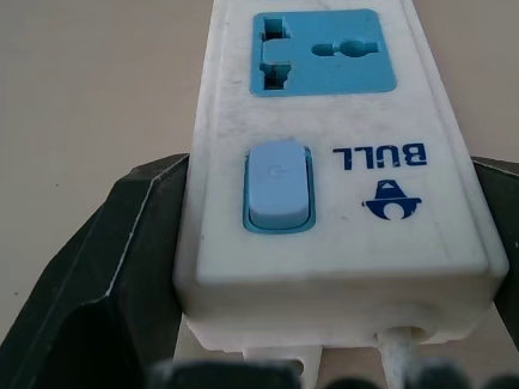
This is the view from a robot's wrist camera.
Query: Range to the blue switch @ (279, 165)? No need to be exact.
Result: 8 cm
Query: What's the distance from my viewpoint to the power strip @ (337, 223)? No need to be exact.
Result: 8 cm
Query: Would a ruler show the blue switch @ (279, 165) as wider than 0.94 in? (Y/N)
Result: N
